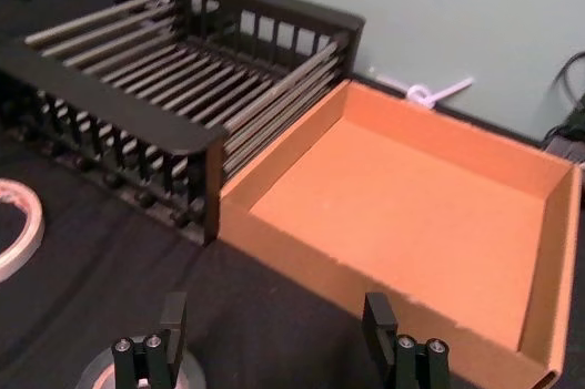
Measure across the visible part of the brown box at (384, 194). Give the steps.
Physical size ≈ 20.5 cm
Endpoints: (281, 135), (570, 301)
Size in the image = √((570 - 281)² + (301 - 135)²) = 333 px
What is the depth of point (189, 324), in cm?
24.7
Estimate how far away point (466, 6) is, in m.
0.414
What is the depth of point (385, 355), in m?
0.153
